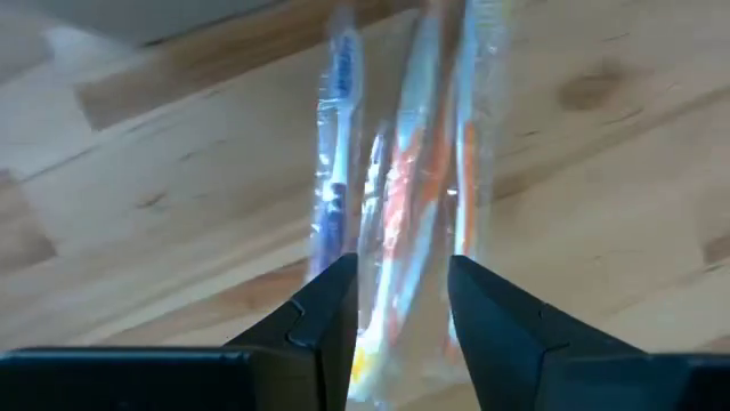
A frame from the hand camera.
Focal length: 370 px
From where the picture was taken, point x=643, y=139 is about 18.3 cm away.
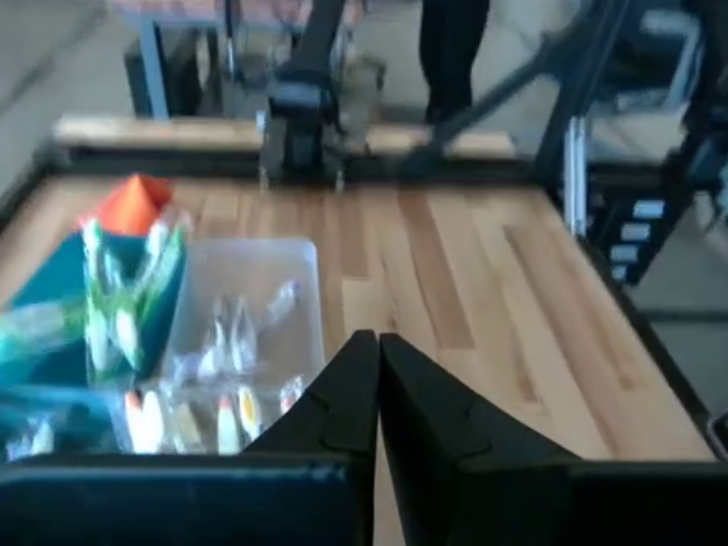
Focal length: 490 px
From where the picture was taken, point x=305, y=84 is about 62.6 cm away.
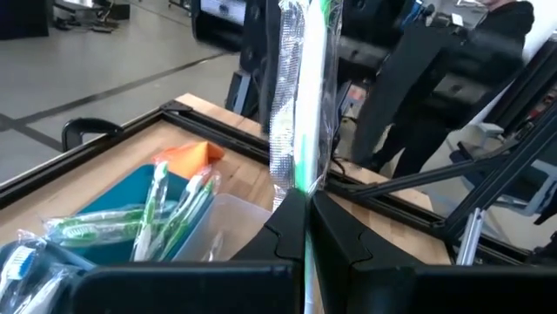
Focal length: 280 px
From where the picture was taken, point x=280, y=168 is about 10.7 cm away.
